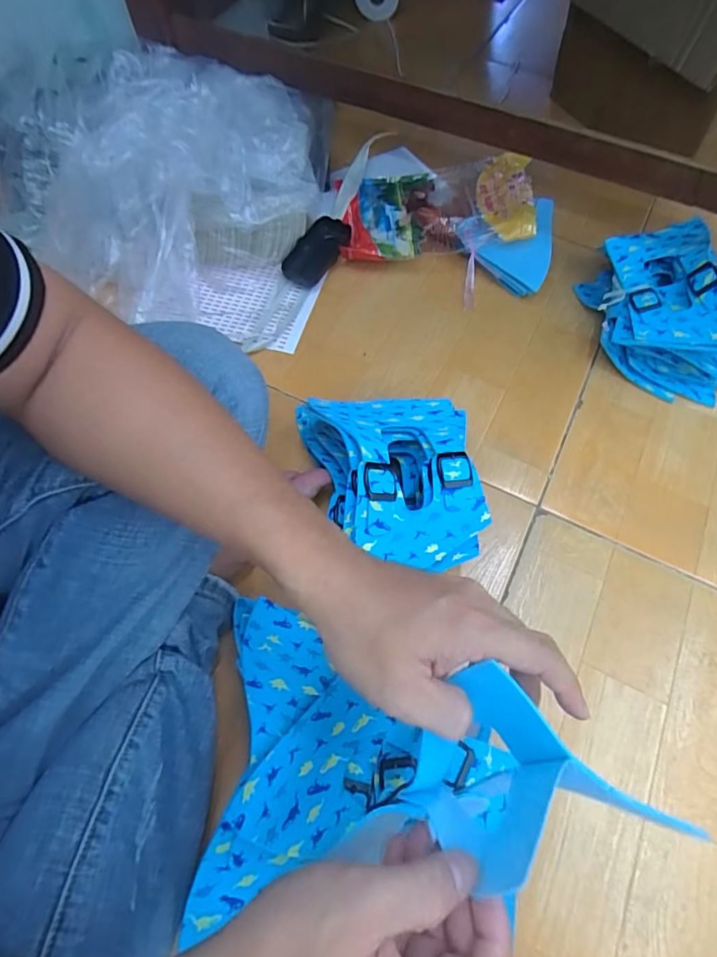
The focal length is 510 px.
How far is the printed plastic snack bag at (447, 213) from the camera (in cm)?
70.3
